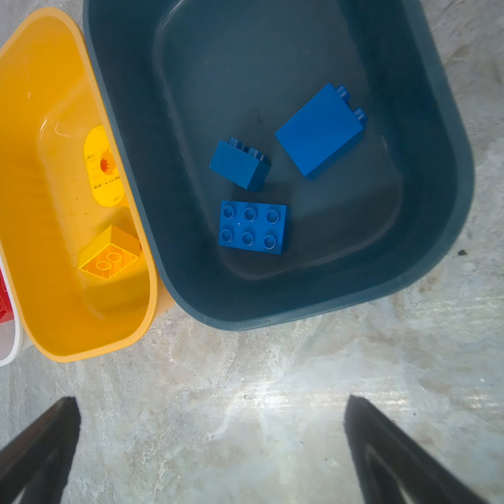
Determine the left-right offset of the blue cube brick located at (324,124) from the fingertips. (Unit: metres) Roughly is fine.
right by 0.07
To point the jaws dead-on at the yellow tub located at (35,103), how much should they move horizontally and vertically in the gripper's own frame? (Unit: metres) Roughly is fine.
left by 0.17 and up by 0.08
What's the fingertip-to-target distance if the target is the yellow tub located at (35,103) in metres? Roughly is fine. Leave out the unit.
0.32
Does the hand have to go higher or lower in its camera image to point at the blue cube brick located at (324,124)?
up
